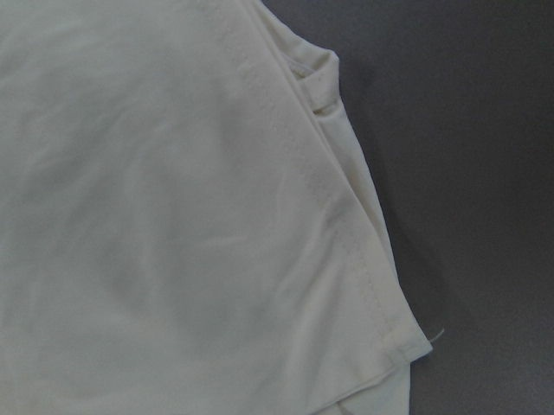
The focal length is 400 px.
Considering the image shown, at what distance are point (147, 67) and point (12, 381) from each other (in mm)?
185

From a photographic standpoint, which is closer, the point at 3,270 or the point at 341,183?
the point at 341,183

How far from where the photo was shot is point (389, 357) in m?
0.193

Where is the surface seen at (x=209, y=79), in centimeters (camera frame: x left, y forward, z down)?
(3.5, 20.3, -6.4)

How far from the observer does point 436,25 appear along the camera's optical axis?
0.640ft

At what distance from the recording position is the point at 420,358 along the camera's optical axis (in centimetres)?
20.0

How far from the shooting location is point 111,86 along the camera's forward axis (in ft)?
0.668

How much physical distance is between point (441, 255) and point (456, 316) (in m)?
0.031

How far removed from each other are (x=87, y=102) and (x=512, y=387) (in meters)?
0.257

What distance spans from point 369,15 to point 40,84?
0.172 meters

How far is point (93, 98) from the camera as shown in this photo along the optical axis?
20.5cm

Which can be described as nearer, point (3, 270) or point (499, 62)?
point (499, 62)

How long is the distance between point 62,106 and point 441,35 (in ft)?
0.637

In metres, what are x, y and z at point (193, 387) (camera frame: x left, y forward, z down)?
(0.044, 0.208, 0.095)

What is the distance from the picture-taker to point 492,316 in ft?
0.643

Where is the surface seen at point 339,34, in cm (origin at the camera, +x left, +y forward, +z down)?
(-3.1, 20.0, -8.6)

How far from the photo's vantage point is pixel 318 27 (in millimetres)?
201

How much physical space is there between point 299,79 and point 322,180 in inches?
2.02

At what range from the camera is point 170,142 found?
0.204 m

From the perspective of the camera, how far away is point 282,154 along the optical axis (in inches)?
7.85
